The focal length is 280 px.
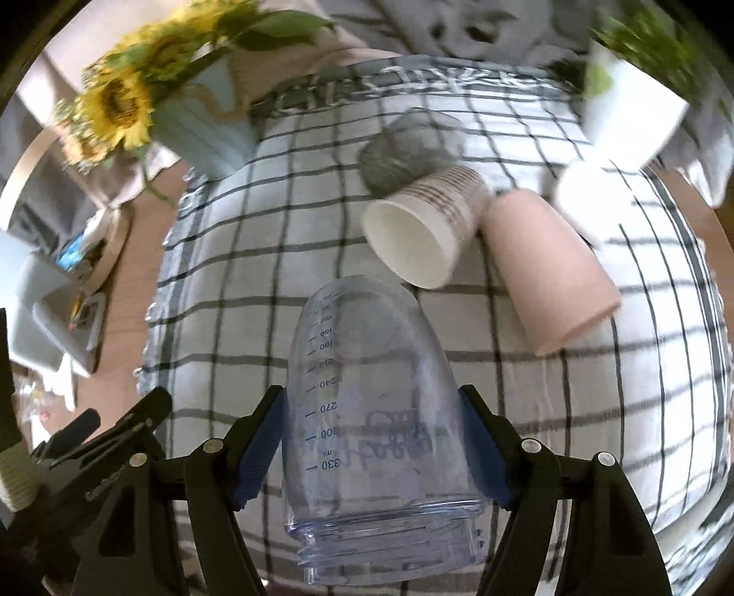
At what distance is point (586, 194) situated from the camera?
16.7 centimetres

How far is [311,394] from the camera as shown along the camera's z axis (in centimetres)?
9.5

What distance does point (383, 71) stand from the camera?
0.30 m

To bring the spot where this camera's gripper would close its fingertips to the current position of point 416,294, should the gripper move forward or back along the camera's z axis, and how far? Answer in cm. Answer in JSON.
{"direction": "forward", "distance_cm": 9.1}

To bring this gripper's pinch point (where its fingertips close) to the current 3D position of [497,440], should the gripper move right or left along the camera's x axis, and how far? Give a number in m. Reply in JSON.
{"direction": "right", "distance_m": 0.037}

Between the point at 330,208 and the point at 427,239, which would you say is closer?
the point at 427,239

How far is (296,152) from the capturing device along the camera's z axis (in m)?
0.31

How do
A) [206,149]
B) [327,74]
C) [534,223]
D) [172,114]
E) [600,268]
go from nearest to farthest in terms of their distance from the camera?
[600,268], [534,223], [172,114], [206,149], [327,74]

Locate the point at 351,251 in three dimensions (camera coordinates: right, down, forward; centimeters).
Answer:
(-1.7, -5.6, 24.4)

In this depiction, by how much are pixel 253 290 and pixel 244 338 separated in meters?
0.05

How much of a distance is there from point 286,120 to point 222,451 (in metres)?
0.45

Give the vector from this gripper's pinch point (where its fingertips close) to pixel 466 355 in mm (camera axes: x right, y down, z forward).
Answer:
(69, -6, 68)

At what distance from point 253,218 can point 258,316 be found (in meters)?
0.12

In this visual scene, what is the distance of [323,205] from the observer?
0.884ft

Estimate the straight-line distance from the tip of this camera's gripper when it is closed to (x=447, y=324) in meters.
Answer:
0.10

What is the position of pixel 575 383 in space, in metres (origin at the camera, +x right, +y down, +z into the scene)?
(0.158, 0.053, 0.172)

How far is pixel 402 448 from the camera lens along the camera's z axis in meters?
0.08

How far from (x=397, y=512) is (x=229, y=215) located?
0.34m

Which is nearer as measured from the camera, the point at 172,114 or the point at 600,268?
the point at 600,268

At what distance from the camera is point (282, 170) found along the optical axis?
0.30 m

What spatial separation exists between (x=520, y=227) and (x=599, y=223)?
0.286ft

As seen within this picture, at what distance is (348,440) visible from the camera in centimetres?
8.0

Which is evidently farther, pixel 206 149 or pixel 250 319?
pixel 206 149

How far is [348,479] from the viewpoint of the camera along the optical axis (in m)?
0.07

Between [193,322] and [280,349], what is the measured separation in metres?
0.12

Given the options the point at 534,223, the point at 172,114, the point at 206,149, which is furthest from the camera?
the point at 206,149

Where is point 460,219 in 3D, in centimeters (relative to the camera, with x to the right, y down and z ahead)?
(5.9, -6.3, 17.2)
